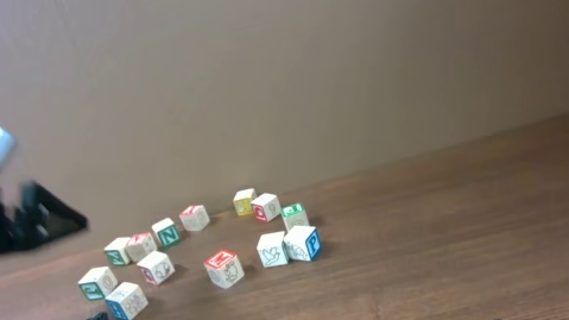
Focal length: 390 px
1. Does the airplane cube @ 223,264 appear to the left or to the right of the white-and-green cube @ 96,284 in the frame?
right
2. Is the airplane cube @ 223,264 under 0.073 m across? Return a boolean.
true
3. To reach the airplane cube @ 223,264, which way would the green-lettered cube @ 115,251 need to slide across the image, right or left?
right
